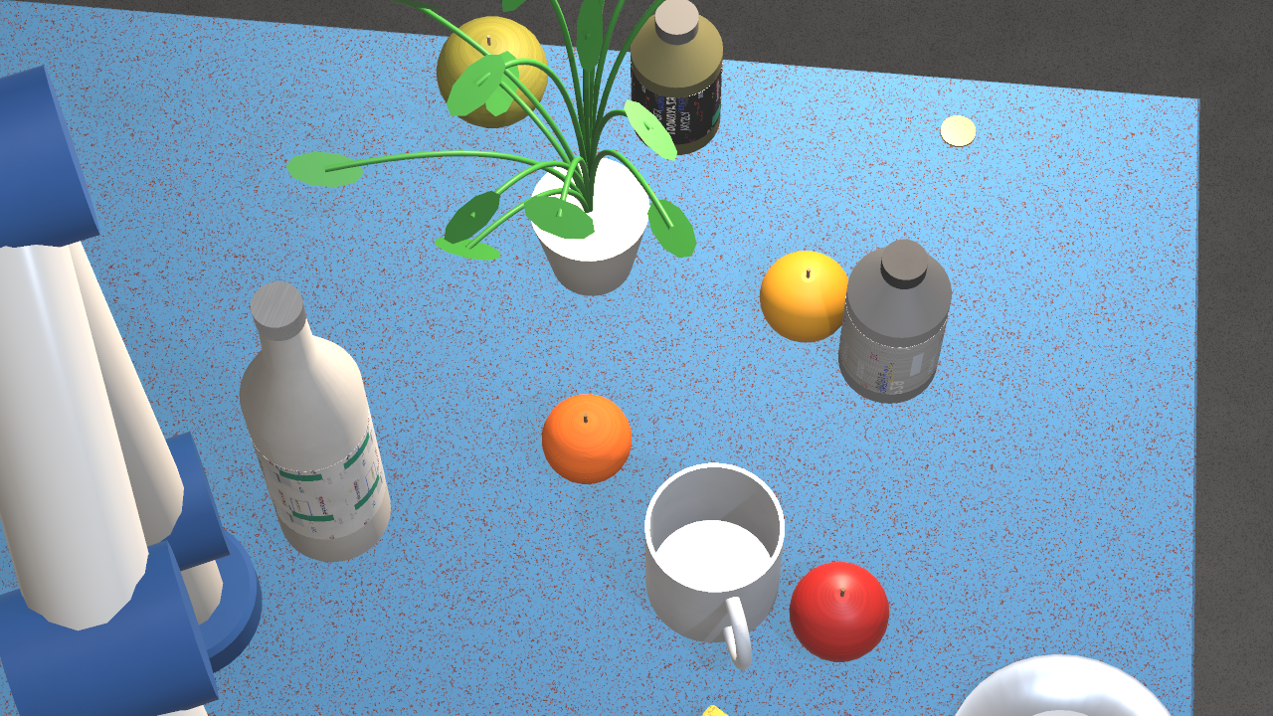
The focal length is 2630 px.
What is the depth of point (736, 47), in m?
3.00
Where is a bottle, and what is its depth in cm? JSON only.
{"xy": [679, 74], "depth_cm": 181.6}
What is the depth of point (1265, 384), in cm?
280.3
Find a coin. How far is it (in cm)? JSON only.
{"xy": [958, 131], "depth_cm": 190.7}
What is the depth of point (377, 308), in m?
1.85
